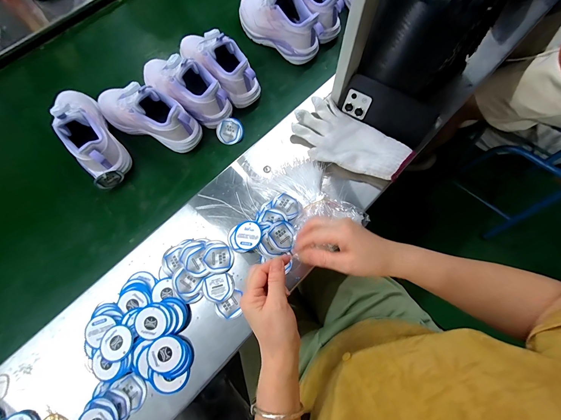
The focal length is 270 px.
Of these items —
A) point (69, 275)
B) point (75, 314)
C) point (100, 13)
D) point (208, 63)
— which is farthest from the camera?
point (100, 13)

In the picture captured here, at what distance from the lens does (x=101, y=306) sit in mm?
406

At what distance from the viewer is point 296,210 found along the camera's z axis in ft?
1.496

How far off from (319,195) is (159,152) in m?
0.339

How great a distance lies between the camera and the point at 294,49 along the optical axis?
572 mm

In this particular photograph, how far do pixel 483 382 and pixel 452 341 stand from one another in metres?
0.043

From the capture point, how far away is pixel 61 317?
408mm

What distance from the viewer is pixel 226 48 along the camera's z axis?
20.01 inches

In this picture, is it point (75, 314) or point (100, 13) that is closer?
point (75, 314)

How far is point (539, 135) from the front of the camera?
111.8 centimetres

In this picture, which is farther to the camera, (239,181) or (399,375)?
(239,181)

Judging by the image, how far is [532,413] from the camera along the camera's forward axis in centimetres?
19.5

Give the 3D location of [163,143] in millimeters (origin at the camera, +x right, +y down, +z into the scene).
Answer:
(-225, -128, 513)

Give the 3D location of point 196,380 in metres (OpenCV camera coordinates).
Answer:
(-0.119, 0.242, 0.377)

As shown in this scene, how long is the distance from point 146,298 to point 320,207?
0.306 meters

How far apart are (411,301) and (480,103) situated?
2.146 ft

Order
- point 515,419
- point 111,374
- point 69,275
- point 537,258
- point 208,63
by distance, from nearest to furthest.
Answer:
1. point 515,419
2. point 111,374
3. point 69,275
4. point 208,63
5. point 537,258

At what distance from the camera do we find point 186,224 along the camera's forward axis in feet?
1.493

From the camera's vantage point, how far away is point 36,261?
46.9 centimetres

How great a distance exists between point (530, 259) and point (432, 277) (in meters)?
1.473

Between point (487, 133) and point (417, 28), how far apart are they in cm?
117.7

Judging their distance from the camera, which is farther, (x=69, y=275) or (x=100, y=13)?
(x=100, y=13)

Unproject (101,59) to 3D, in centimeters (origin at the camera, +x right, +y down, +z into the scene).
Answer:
(-44.9, -37.8, 66.8)
